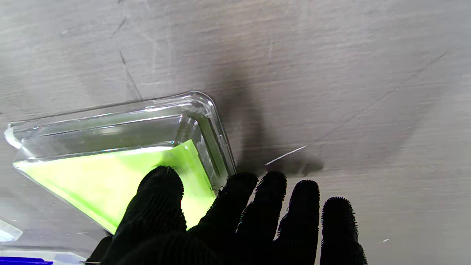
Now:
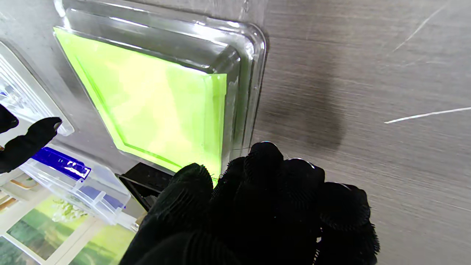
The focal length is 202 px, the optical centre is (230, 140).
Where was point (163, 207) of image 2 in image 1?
on the gripper
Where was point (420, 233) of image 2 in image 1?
hidden
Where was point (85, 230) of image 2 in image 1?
out of view
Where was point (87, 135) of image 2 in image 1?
[38, 232]
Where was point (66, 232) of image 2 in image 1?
out of view
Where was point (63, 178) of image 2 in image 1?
out of view
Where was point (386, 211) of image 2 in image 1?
hidden
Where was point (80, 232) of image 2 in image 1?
out of view
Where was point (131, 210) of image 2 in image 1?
out of view
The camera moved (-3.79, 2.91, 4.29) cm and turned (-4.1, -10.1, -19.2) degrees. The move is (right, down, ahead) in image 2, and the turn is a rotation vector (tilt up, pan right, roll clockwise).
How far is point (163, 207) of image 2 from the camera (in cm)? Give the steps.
Same point in image 1: it moves with the camera, so can't triangulate
Estimated depth ≈ 8.9 cm
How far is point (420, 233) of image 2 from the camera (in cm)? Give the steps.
Same point in image 1: hidden, so can't triangulate
Estimated depth ≈ 15.9 cm
